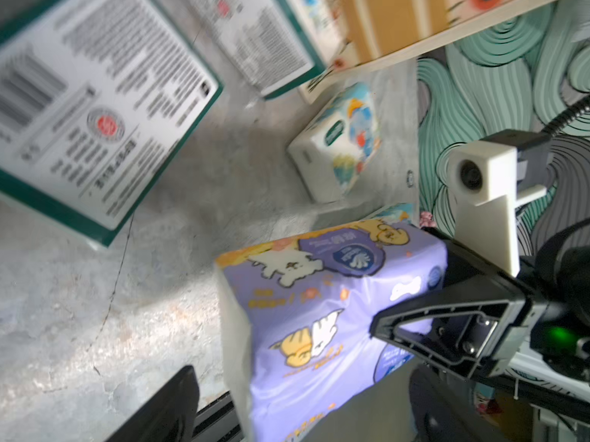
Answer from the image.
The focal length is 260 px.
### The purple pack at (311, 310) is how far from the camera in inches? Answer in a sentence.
It's about 4.6 in away.

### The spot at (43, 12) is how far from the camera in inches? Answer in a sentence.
It's about 5.2 in away.

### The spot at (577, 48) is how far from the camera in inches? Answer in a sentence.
It's about 19.5 in away.

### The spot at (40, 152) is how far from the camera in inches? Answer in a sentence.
It's about 5.1 in away.

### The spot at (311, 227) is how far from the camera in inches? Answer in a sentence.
It's about 14.3 in away.

